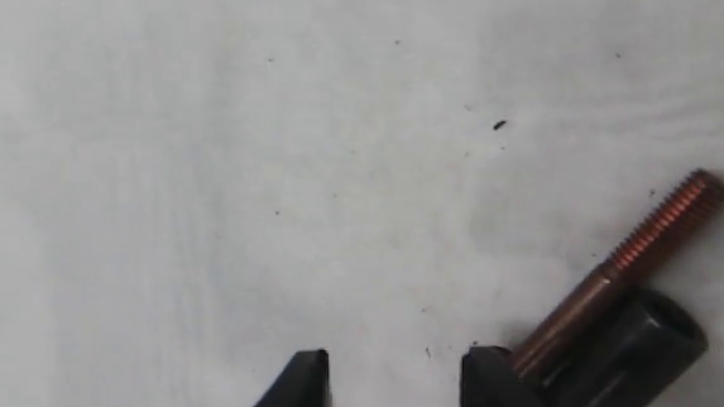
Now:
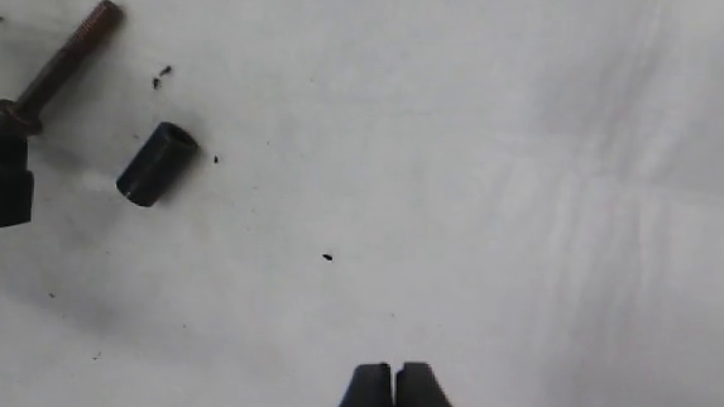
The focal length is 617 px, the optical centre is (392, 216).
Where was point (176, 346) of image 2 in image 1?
out of view
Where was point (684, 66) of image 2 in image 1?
out of view
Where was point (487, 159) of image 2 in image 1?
out of view
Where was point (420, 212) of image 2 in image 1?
out of view
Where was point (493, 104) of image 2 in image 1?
out of view
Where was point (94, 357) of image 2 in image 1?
out of view
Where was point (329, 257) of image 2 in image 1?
out of view
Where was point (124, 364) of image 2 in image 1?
out of view
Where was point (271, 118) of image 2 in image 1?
out of view
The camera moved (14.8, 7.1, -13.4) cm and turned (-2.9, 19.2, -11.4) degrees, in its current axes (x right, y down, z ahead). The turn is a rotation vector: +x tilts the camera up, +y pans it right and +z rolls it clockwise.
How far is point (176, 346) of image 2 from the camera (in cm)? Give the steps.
Match in image 1: out of view, so can't triangulate
Estimated depth: about 29.1 cm
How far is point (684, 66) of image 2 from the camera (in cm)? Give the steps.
Match in image 1: out of view, so can't triangulate
Estimated depth: about 22.3 cm
